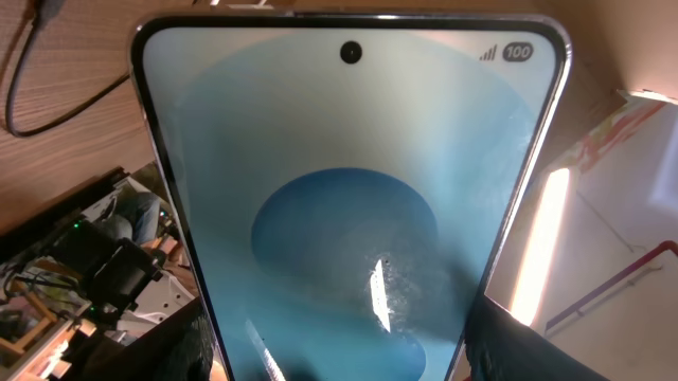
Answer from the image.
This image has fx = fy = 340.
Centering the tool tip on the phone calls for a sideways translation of 0.002 metres right.
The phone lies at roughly 0.060 metres from the camera.
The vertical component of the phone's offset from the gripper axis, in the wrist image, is 0.056 metres up.
